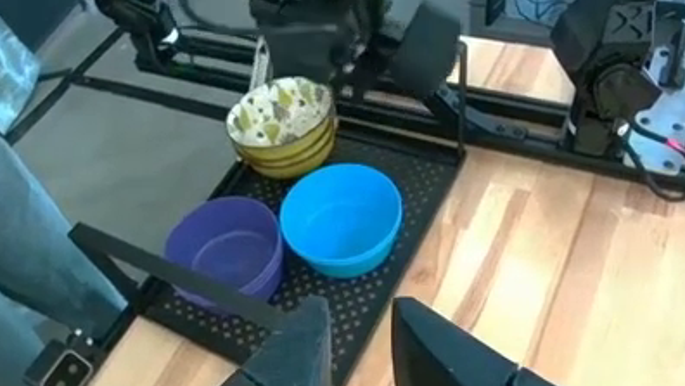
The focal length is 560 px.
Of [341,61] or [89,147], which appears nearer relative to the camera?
[341,61]

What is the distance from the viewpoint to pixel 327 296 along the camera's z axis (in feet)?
1.809

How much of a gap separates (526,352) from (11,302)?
2.950 ft

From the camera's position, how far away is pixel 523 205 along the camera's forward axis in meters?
0.592

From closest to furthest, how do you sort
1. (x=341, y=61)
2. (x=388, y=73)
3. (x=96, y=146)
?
1. (x=341, y=61)
2. (x=388, y=73)
3. (x=96, y=146)

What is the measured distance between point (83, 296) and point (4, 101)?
5.357 ft

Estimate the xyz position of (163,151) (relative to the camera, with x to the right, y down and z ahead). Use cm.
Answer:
(-66.7, -15.3, 207.8)

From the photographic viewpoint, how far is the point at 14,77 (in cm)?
234.6

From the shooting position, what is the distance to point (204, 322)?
0.552 metres

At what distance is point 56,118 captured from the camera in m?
2.321

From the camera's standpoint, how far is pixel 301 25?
43.2 centimetres

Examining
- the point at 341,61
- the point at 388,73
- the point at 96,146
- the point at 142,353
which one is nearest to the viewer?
the point at 341,61

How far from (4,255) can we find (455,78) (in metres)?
0.760

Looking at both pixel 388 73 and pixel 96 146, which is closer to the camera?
pixel 388 73

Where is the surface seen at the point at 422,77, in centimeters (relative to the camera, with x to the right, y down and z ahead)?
(6.3, -9.1, 45.6)

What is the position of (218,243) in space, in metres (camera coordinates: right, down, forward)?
(-0.132, 0.054, 0.593)

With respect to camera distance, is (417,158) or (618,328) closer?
(618,328)

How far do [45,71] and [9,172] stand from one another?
199.3cm

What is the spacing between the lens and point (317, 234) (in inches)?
22.81

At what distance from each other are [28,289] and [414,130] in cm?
76.4

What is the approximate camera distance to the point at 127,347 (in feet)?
1.809

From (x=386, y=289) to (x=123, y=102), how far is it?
206.1cm

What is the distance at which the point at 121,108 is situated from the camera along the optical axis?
7.544 ft
